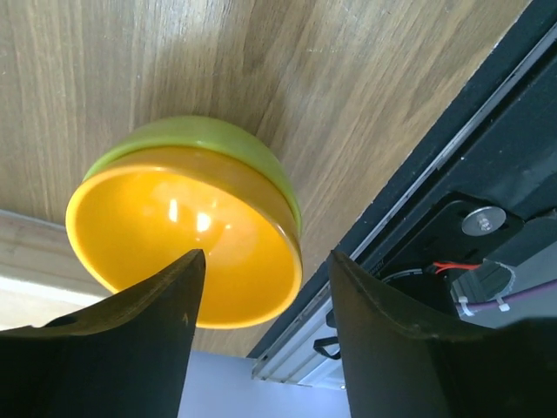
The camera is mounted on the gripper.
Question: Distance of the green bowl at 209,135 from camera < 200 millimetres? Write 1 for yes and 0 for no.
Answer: 1

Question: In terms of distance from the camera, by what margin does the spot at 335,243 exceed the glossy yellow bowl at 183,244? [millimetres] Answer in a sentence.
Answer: The spot at 335,243 is farther by 63 millimetres.

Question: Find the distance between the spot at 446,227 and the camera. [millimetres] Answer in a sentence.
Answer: The camera is 260 millimetres from the spot at 446,227.

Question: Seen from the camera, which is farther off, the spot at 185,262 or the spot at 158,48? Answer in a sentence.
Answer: The spot at 158,48 lies farther out.

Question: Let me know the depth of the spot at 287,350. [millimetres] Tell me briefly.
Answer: Approximately 432 millimetres.

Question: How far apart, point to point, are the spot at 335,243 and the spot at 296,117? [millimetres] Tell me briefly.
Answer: About 119 millimetres.

